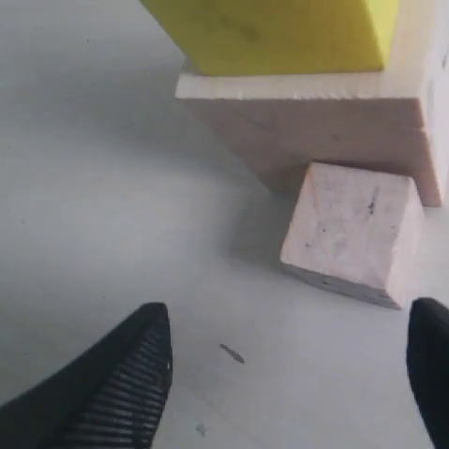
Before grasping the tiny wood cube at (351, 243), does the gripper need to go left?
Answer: No.
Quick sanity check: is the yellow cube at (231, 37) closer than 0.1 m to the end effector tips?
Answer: Yes.
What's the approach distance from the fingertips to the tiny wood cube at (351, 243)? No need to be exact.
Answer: 4 cm.
